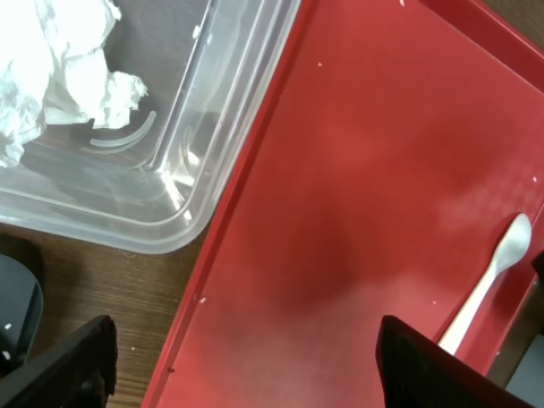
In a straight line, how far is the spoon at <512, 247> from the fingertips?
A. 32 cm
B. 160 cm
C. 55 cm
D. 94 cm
A.
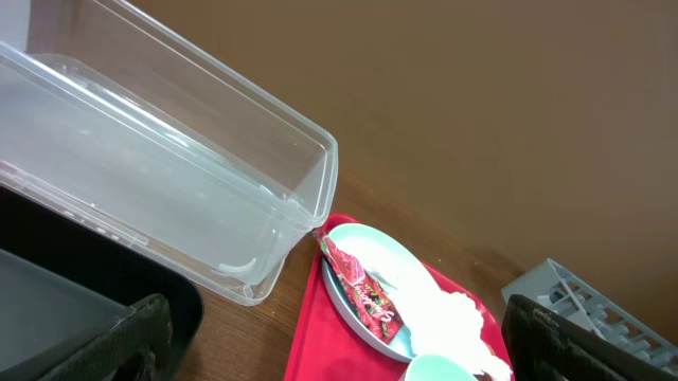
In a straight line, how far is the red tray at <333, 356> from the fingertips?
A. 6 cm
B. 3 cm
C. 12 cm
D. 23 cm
D.
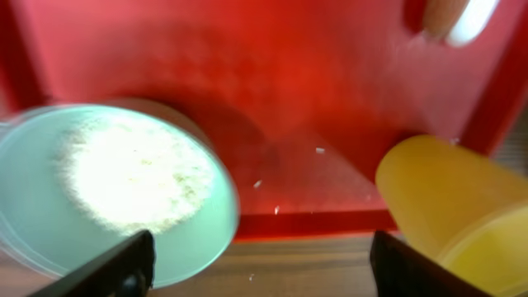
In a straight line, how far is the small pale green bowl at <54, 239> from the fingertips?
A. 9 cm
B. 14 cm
B.
